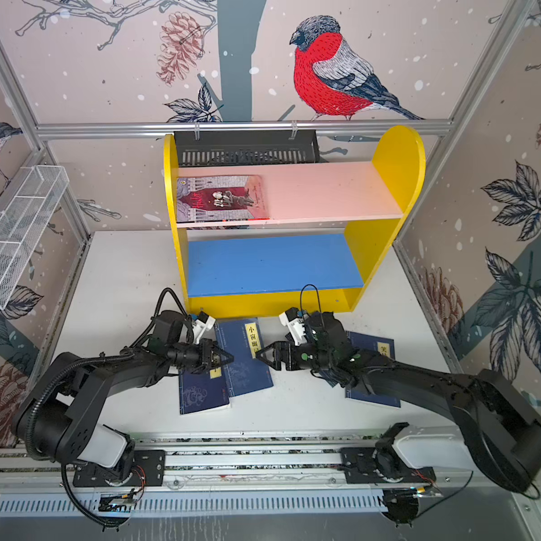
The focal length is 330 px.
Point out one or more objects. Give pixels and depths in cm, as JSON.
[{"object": "red illustrated book", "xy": [200, 199], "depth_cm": 71.9}, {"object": "white wire mesh basket", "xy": [26, 210], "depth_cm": 85.7}]
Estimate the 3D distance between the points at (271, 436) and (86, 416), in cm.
52.3
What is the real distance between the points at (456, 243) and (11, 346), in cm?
125.8
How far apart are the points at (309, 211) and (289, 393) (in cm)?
47.5
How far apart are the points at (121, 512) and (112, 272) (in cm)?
66.9
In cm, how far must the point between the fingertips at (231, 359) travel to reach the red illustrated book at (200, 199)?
41.2
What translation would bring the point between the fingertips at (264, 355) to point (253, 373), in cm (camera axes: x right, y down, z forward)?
-3.0, 4.5, 0.1
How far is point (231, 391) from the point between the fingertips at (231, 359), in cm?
7.8
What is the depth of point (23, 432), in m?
0.44
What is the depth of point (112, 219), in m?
1.22
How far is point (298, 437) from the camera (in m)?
0.81
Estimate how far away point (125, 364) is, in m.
0.58
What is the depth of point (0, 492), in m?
0.72
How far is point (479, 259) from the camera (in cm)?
83.1
